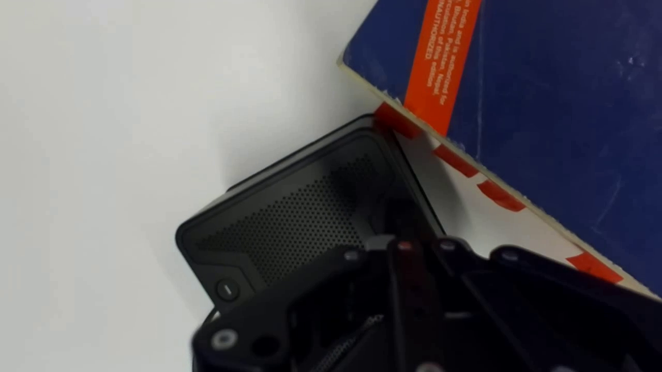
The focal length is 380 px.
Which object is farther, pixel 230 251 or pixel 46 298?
pixel 46 298

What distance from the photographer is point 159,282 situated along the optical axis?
276mm

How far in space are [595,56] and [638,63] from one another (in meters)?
0.019

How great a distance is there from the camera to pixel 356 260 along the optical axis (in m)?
0.117

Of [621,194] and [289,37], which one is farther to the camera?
[289,37]

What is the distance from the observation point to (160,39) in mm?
234

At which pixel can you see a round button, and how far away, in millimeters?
(226, 290), 195 millimeters

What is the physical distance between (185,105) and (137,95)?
0.033 m

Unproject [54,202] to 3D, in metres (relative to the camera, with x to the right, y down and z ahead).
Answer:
(-0.199, 0.011, 0.271)

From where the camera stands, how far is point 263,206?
186 mm

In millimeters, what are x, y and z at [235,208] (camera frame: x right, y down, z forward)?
(-49, 11, 188)

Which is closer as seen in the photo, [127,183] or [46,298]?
[127,183]

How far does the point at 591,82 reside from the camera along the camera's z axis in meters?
0.181

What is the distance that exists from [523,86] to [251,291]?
16.9 centimetres

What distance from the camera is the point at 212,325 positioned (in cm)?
9.1

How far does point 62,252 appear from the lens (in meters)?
0.280

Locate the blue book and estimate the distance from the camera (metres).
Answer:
(547, 118), 0.186 metres

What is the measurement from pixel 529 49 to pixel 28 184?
0.329 metres

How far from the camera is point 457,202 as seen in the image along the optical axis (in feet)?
0.789
